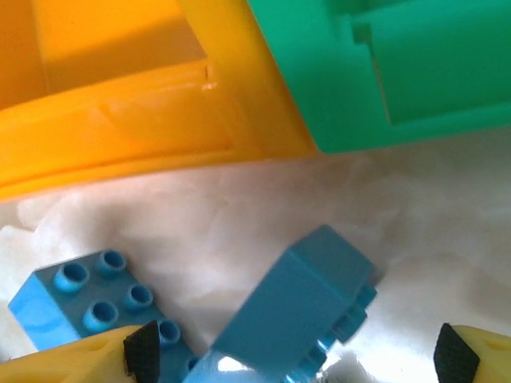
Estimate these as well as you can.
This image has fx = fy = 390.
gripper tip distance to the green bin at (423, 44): 7.0 cm
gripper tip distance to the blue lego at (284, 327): 0.6 cm
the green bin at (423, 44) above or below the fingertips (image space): above
